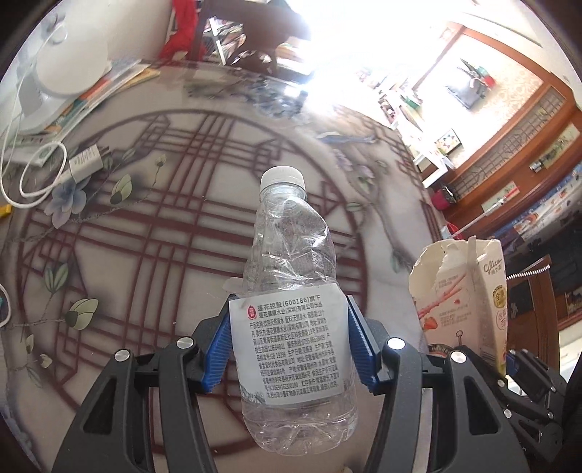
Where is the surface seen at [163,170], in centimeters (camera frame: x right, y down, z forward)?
(-14.7, -8.6, 21.7)

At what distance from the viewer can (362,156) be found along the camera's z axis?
0.385m

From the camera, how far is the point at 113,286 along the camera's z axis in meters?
0.148

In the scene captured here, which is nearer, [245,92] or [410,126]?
[245,92]

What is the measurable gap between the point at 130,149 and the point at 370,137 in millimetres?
471

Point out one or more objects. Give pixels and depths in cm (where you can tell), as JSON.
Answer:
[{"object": "Pocky box", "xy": [462, 291], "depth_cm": 10.8}, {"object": "grey adapter", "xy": [84, 160]}, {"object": "empty clear plastic bottle", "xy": [291, 291]}, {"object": "patterned table", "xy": [146, 218], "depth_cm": 18.7}]

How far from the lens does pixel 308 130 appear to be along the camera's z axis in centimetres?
35.7

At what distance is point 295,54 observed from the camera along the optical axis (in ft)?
4.233

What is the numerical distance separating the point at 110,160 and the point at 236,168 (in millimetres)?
169

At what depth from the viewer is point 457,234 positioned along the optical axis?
1.673 meters

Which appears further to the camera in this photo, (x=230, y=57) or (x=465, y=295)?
(x=230, y=57)

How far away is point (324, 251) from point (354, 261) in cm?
15.4

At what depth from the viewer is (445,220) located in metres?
2.002

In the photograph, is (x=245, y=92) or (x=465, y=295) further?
(x=245, y=92)

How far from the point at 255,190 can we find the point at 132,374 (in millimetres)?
226

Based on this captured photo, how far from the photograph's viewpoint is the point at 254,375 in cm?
8.4

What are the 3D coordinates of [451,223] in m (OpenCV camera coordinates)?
(1.725, -0.235, 1.953)

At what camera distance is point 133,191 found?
0.192 metres
